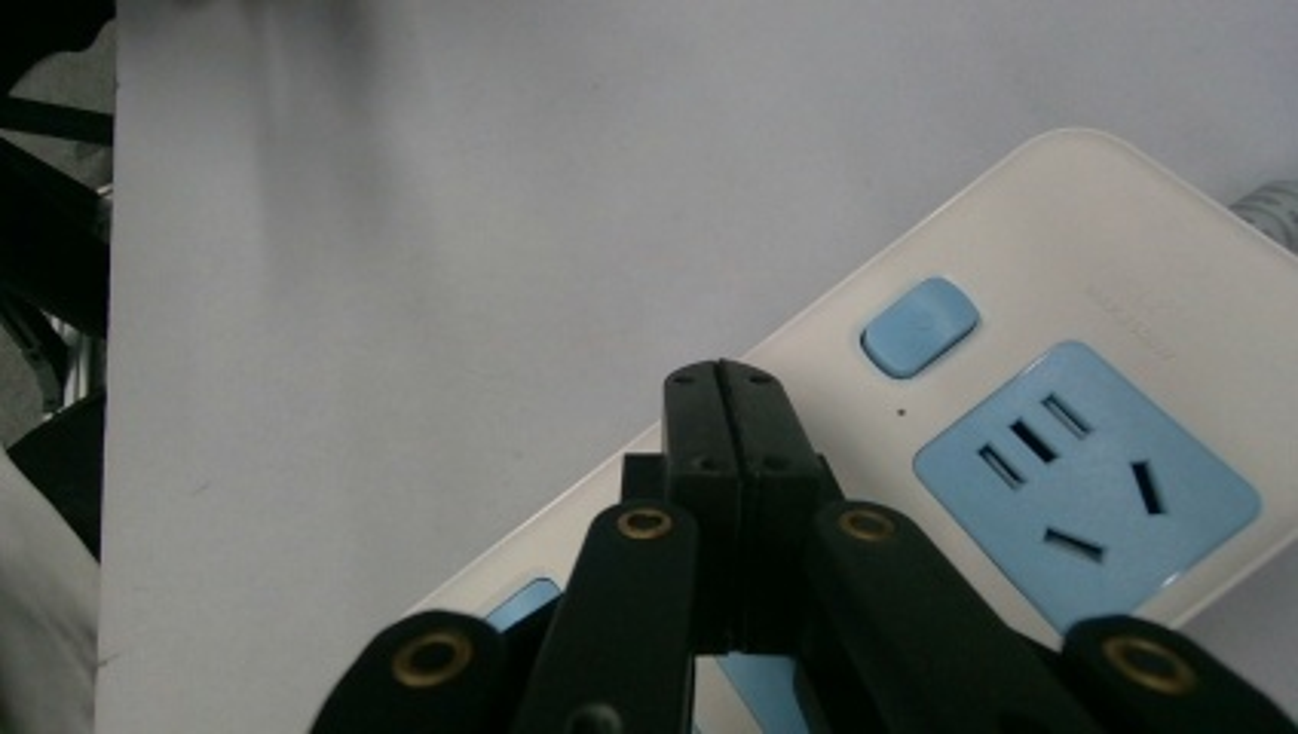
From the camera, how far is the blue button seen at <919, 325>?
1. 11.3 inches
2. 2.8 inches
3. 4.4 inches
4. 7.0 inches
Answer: 3
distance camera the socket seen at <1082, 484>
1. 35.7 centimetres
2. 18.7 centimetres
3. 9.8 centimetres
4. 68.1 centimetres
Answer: 3
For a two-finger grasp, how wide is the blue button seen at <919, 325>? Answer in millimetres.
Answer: 12 millimetres
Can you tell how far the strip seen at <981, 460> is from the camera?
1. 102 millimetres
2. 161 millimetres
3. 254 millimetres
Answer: 1
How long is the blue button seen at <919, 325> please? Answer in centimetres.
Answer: 1.9 centimetres
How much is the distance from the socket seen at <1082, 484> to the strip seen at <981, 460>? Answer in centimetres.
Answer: 1.4 centimetres
